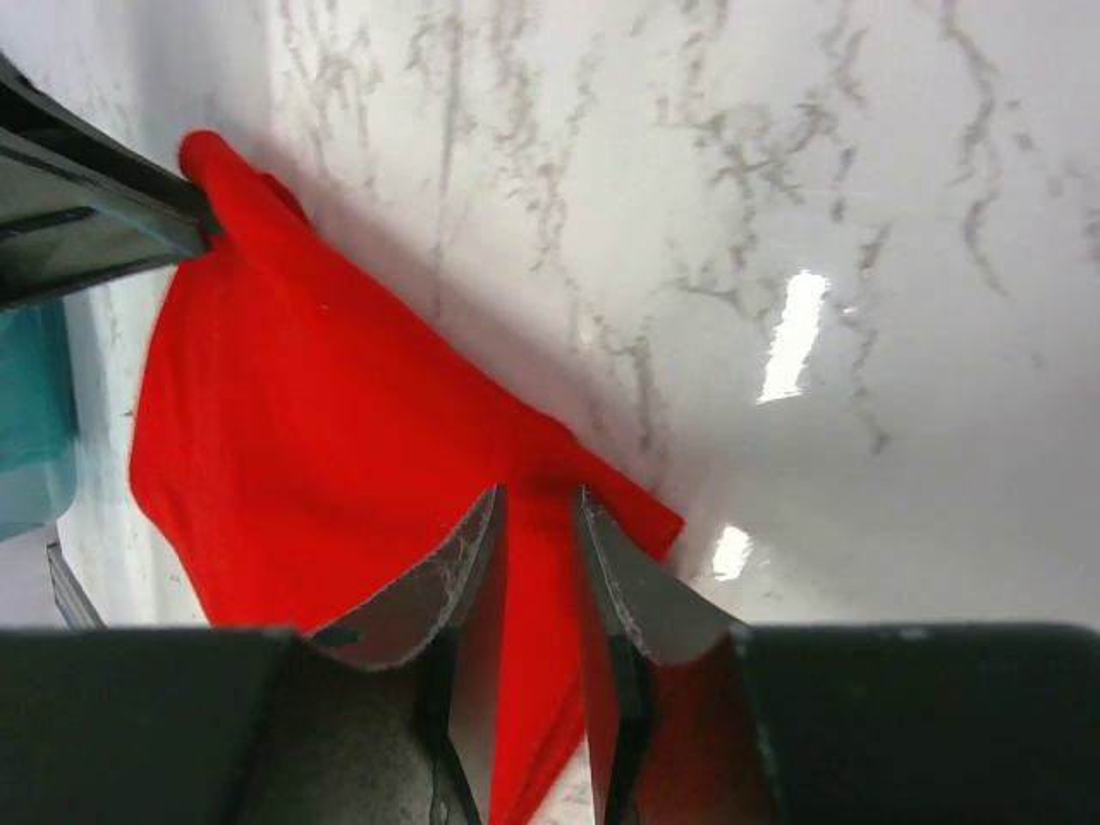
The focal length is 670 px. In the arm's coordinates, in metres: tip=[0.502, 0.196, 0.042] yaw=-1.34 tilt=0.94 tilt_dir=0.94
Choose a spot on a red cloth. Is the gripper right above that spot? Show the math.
Red cloth: pixel (318, 437)
Going straight down, the gripper lands at: (595, 485)
Gap right in the image ≈ -0.112 m
Gap up in the image ≈ -0.004 m
Image right, in the arm's axes = (cos(yaw), sin(yaw)) = (cos(-1.34), sin(-1.34)) = (0.229, -0.973)
Image up, in the arm's axes = (-sin(yaw), cos(yaw)) = (0.973, 0.229)
Move = gap right × image right + gap up × image up = -0.112 × (0.229, -0.973) + (-0.004) × (0.973, 0.229) = (-0.030, 0.108) m
Goal = tip + move = (0.502, 0.196) + (-0.030, 0.108) = (0.472, 0.304) m
Length of the move = √((-0.030)² + 0.108²) = 0.112 m
Lined up (within 0.02 m)? 0.112 ≥ 0.02, so no
